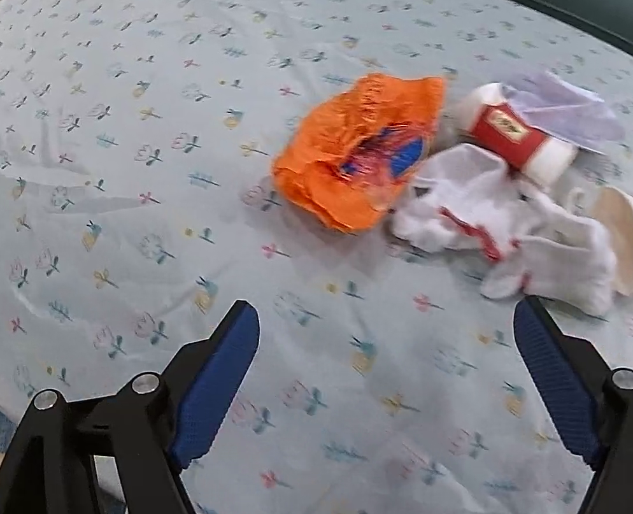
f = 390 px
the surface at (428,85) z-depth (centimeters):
26.9
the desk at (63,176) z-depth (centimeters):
25.9
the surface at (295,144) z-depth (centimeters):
23.3
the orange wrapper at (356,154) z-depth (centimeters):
26.4
